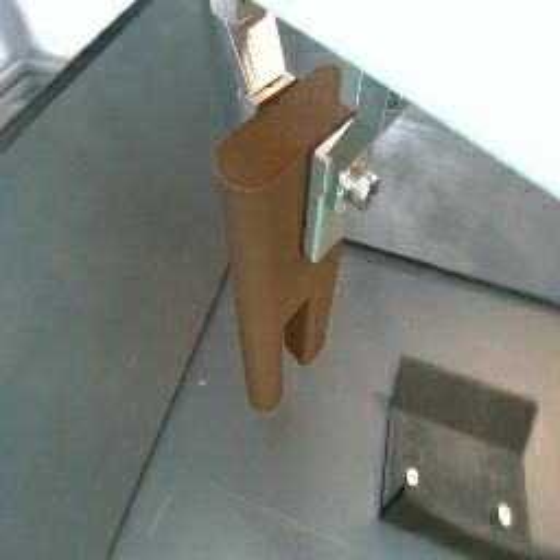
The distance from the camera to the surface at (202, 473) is 31.3 cm.
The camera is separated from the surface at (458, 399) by 31.5 cm.
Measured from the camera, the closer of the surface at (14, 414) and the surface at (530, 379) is the surface at (14, 414).
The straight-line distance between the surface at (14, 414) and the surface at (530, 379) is 46.7 cm.
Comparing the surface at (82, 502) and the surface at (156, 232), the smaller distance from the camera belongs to the surface at (82, 502).
